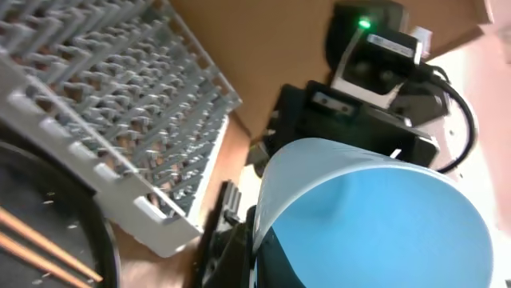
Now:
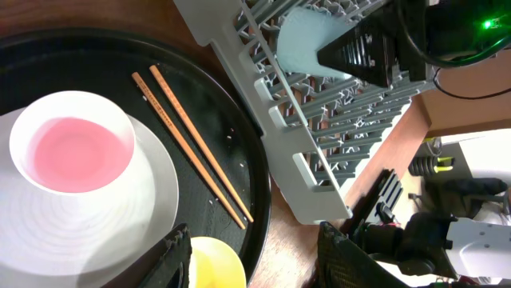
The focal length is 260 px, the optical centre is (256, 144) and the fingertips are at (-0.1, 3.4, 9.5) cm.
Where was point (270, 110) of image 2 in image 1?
[96, 168]
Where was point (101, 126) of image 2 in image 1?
out of view
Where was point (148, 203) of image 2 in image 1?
out of view
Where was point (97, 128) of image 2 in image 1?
out of view
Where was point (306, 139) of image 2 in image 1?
[140, 184]
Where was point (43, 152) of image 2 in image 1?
out of view
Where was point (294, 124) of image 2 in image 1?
[128, 171]
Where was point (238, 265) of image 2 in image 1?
out of view
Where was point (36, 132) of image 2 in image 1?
out of view
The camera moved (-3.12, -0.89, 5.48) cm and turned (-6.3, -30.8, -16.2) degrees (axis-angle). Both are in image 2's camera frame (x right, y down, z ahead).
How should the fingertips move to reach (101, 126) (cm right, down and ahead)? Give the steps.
Same point in image 1: out of view, so can't triangulate
Estimated depth ≈ 21.5 cm
Right of the camera = (x - centre x) · depth / focal length = (101 - 256) · 21.5 / 260 = -12.8 cm
Down from the camera = (y - centre y) · depth / focal length = (126 - 144) · 21.5 / 260 = -1.5 cm
Offset = (right, down, depth) - fingertips = (-12.8, -1.5, 21.5) - (-0.1, 3.4, 9.5) = (-12.7, -4.9, 12.0) cm
Between the fingers? no
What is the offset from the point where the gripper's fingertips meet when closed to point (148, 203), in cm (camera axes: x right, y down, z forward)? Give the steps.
Same point in image 1: out of view, so can't triangulate
Estimated depth ≈ 29.2 cm
Right of the camera = (x - centre x) · depth / focal length = (148 - 256) · 29.2 / 260 = -12.1 cm
Down from the camera = (y - centre y) · depth / focal length = (203 - 144) · 29.2 / 260 = 6.6 cm
Offset = (right, down, depth) - fingertips = (-12.1, 6.6, 29.2) - (-0.1, 3.4, 9.5) = (-12.0, 3.2, 19.7) cm
Between the fingers? no
